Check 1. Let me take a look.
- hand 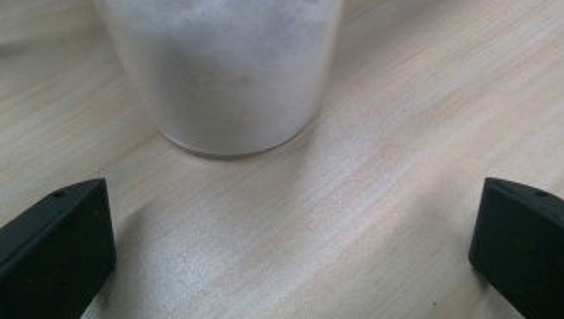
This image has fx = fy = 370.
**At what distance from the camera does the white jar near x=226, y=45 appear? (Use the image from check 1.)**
89 millimetres

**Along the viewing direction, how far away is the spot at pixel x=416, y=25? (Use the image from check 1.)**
176 millimetres

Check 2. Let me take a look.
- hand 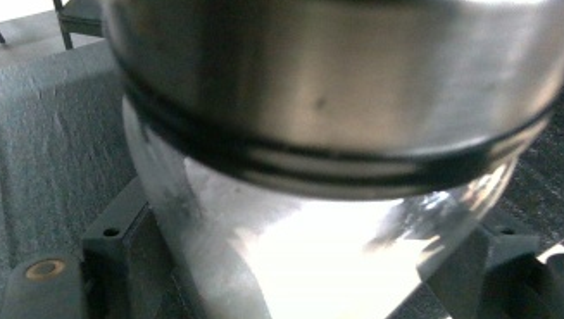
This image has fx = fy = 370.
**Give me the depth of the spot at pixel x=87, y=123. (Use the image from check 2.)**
151 millimetres

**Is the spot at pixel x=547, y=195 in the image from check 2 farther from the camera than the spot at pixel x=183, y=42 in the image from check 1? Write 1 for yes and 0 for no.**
1

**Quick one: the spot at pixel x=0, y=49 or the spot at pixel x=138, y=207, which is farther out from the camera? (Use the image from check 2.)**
the spot at pixel x=0, y=49

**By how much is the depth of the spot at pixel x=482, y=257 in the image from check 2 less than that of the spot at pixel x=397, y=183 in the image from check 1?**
64 millimetres

